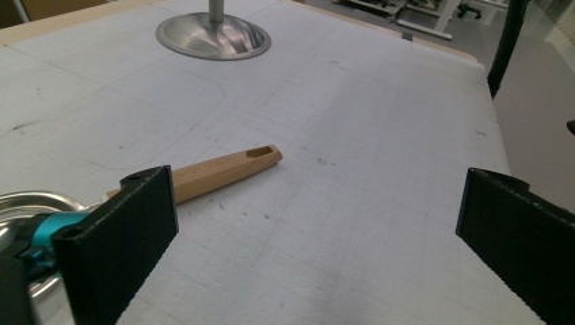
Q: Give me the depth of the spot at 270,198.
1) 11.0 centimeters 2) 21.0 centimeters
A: 2
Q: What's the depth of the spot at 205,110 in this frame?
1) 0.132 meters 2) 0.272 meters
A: 2
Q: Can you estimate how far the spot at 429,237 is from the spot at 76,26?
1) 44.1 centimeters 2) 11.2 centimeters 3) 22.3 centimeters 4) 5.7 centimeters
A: 1
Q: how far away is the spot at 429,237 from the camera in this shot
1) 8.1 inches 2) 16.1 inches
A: 1
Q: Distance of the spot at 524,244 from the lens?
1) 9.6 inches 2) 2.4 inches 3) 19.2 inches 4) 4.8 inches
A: 2
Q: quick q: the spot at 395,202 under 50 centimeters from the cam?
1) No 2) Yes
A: 2
